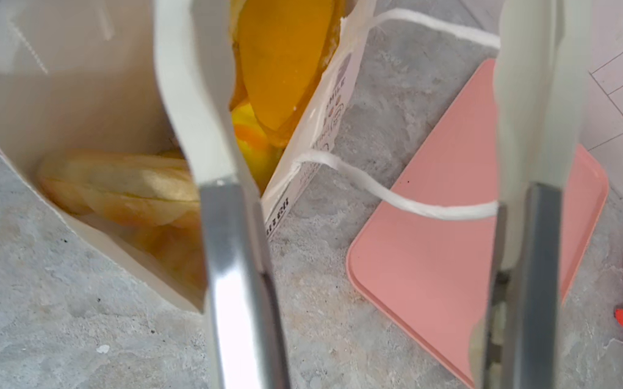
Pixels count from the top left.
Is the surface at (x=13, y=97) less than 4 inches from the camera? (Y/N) N
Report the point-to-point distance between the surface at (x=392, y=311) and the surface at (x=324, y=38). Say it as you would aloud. eleven inches
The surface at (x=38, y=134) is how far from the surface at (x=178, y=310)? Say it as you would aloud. nine inches
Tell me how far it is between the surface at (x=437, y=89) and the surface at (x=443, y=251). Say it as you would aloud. eight inches
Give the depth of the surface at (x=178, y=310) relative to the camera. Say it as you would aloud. sixteen inches
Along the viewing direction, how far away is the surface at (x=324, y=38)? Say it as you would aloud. ten inches
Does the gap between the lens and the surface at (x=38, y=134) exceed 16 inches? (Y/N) N
